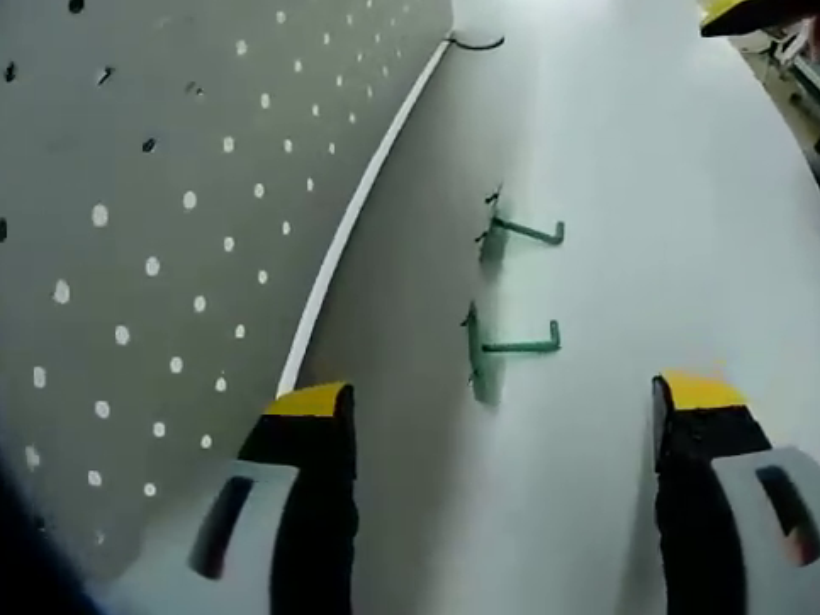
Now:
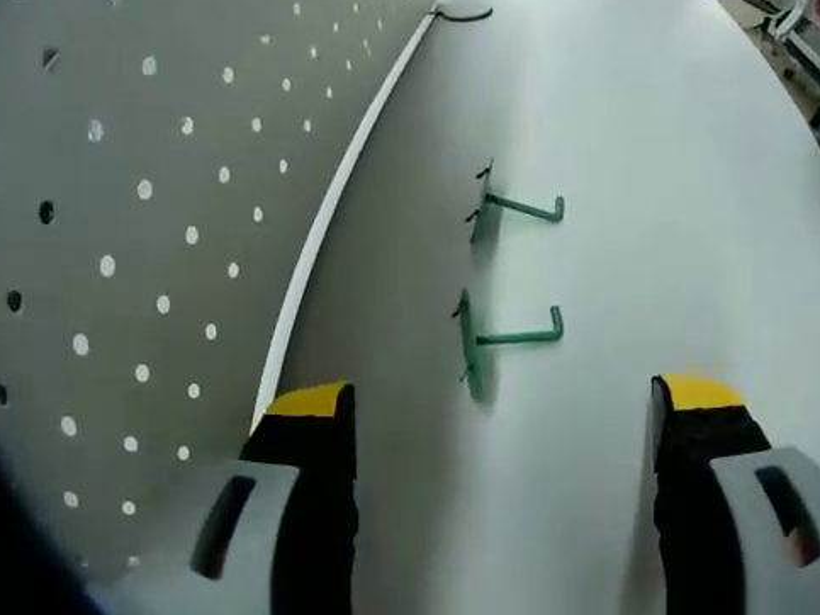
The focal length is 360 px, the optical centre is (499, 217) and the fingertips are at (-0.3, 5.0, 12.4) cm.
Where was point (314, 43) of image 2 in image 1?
[340, 71]
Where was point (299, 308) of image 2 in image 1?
[318, 316]
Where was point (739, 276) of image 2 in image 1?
[730, 296]
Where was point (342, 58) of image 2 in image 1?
[364, 85]
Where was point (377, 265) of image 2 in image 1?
[392, 280]
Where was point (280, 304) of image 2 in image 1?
[301, 312]
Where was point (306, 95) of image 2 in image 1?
[331, 120]
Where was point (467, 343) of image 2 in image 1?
[473, 350]
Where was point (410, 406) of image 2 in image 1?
[418, 407]
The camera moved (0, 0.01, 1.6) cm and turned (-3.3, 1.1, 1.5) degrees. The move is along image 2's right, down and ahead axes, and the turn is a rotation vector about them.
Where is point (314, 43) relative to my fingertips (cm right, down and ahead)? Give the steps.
Same point in image 1: (340, 71)
Lens distortion: too large to triangulate
Estimated depth ≈ 14.4 cm
Right of the camera ≈ -9.0 cm
Down from the camera ≈ -8.5 cm
Offset = (right, down, depth) - fingertips = (-9.0, -8.5, 14.4) - (-0.3, 5.0, 12.4) = (-8.7, -13.5, 2.0) cm
Between the fingers? no
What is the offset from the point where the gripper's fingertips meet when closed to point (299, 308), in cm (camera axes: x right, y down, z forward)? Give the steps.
Same point in image 1: (318, 316)
Lens distortion: too large to triangulate
Estimated depth ≈ 15.3 cm
Right of the camera ≈ -9.8 cm
Down from the camera ≈ 4.5 cm
Offset = (right, down, depth) - fingertips = (-9.8, 4.5, 15.3) - (-0.3, 5.0, 12.4) = (-9.5, -0.5, 2.9) cm
Between the fingers? no
